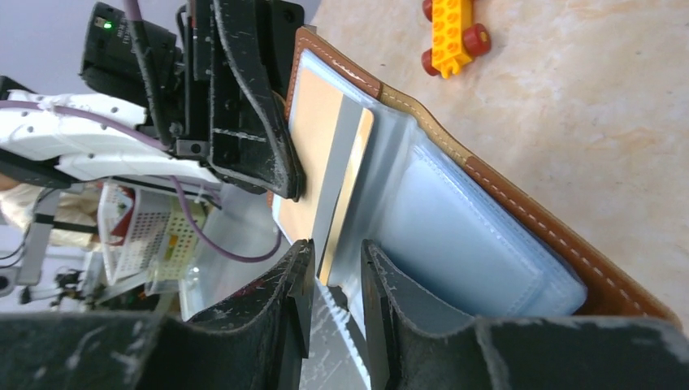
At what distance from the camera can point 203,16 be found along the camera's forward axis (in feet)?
0.637

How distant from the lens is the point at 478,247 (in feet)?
0.301

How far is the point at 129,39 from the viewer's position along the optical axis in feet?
0.789

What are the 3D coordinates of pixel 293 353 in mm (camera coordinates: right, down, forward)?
(-14, 42, 93)

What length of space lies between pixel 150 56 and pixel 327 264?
203 mm

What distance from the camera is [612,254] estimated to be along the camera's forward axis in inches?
8.78

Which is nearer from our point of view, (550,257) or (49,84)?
(550,257)

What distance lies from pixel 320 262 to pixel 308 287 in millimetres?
28

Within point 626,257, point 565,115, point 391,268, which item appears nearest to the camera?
point 391,268

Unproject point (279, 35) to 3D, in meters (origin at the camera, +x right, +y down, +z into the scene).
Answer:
(-0.037, -0.093, 0.200)

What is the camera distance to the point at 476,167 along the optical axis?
95mm

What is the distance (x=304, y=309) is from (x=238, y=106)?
14.0cm

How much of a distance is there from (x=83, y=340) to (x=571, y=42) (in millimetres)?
336

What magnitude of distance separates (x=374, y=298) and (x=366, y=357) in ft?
0.960

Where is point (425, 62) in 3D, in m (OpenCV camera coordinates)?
(0.081, -0.135, 0.352)

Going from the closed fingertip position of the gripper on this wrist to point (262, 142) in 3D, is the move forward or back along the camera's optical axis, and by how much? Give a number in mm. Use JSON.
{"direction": "forward", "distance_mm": 41}

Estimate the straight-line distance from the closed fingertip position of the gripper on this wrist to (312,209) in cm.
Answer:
1.9

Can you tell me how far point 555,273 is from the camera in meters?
0.076

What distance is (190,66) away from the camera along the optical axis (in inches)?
8.14

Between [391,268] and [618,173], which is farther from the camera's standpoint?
[618,173]

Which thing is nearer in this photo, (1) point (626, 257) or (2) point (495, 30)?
(1) point (626, 257)

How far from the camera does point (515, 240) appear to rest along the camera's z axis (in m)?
0.083

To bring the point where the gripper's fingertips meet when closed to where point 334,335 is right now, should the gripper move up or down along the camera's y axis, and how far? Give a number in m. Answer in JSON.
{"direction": "down", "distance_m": 0.140}

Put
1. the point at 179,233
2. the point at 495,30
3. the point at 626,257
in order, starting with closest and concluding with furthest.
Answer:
the point at 626,257 < the point at 495,30 < the point at 179,233

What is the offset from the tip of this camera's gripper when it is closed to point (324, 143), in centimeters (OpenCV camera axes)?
(-0.4, -4.2, -0.7)

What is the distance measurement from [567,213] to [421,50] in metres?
0.242

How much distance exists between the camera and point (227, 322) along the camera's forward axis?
0.066m
